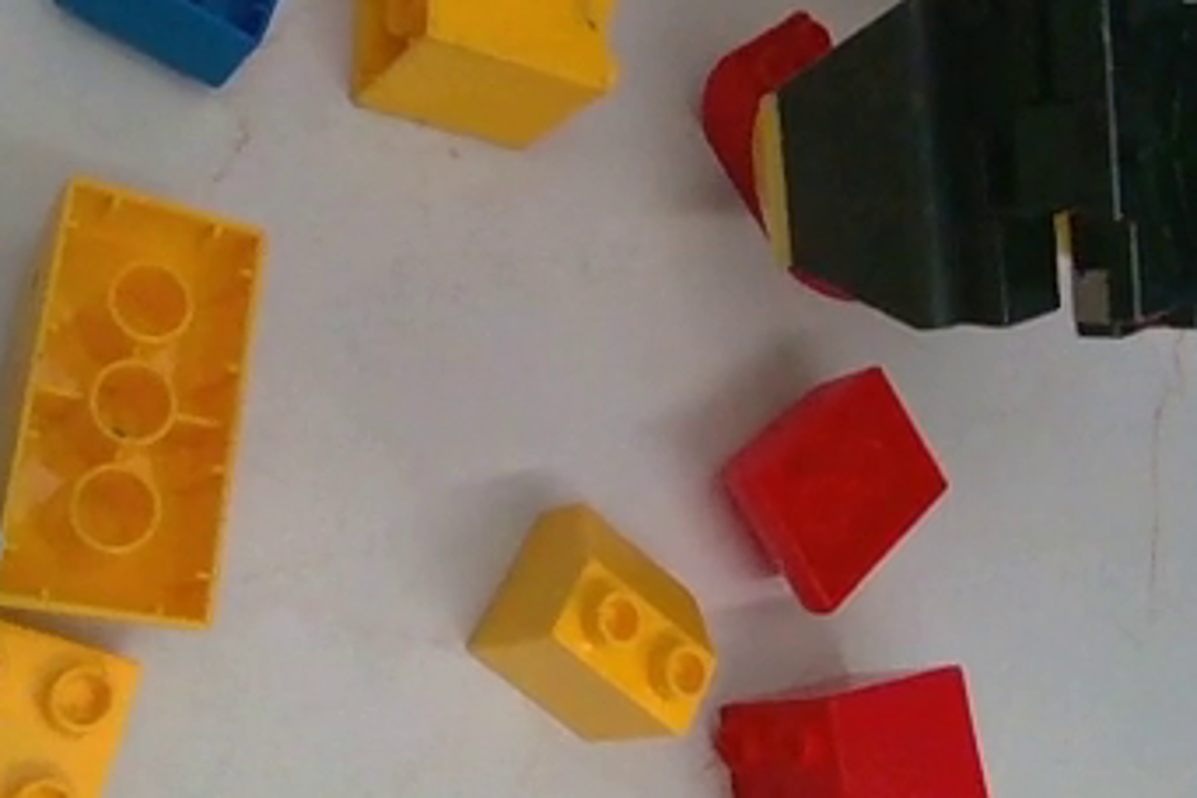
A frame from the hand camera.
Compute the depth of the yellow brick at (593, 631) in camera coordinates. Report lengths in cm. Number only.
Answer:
22.6
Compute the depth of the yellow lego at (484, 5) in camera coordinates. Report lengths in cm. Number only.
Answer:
24.8
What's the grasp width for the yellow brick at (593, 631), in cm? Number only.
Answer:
4.2
